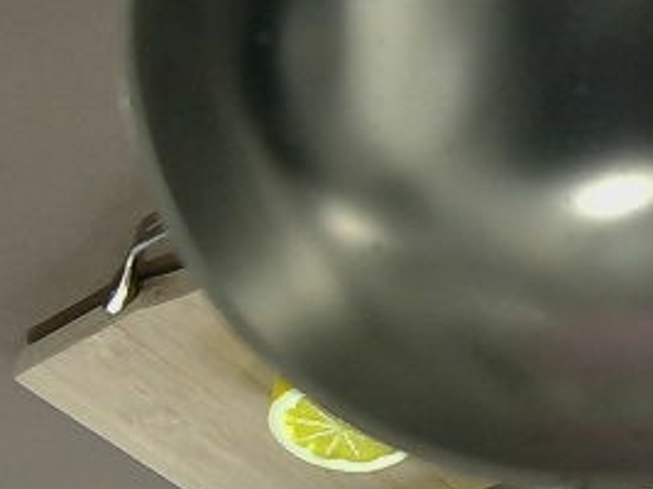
<question>Determine whether the surface at x=416, y=426 is positioned at a distance of less than 30 centimetres from the camera. Reply YES or NO.</question>
<answer>YES</answer>
<question>Can you tell how far the surface at x=294, y=3 is from the camera?</question>
<answer>~11.0 centimetres</answer>
<question>Looking at this photo, what's the depth of the surface at x=519, y=57?</question>
<answer>~10.5 centimetres</answer>
<question>I want to know how far the surface at x=551, y=270 is from the surface at x=519, y=57.</question>
<answer>~2.0 centimetres</answer>
<question>What is the depth value of the surface at x=299, y=8?</question>
<answer>~11.0 centimetres</answer>
